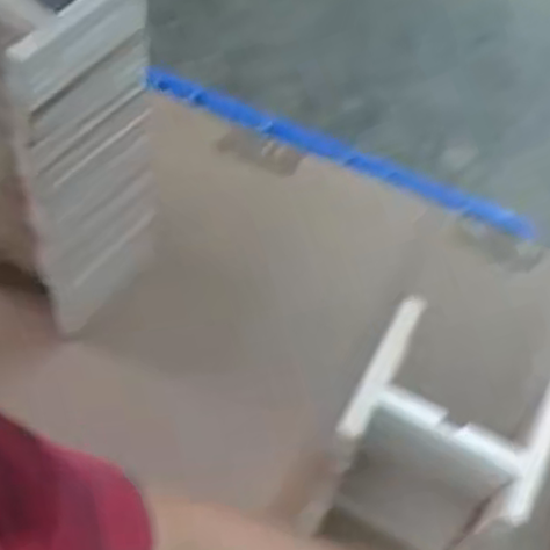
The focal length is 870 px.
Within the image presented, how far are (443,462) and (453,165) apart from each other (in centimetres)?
124.8

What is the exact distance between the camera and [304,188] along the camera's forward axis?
3.767ft

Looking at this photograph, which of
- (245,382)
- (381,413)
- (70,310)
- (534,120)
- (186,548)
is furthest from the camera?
(534,120)

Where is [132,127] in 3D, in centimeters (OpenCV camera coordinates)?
(-13.8, -14.3, 82.9)

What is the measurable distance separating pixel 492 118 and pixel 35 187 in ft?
4.59

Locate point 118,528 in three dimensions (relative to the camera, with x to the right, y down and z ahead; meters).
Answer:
(-0.071, 0.115, 0.389)

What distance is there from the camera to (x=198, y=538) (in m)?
0.47

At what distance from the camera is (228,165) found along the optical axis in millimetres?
1141

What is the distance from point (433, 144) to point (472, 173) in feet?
0.37

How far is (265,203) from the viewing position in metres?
1.14

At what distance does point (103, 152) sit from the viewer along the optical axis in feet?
2.65

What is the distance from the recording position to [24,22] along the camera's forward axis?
64.5cm

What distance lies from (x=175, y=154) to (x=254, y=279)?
193 mm

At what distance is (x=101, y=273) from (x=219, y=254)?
0.23 m

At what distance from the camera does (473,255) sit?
1110 mm

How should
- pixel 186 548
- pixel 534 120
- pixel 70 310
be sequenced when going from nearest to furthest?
pixel 186 548, pixel 70 310, pixel 534 120

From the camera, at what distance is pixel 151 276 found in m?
1.12

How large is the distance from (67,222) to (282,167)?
0.40 m

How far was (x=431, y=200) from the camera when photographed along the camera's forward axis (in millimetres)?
1165

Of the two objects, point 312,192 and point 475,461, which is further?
point 312,192

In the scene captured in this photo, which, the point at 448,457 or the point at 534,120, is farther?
the point at 534,120

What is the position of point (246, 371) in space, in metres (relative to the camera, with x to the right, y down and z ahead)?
(-0.037, 0.124, 1.113)

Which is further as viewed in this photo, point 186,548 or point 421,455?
point 421,455
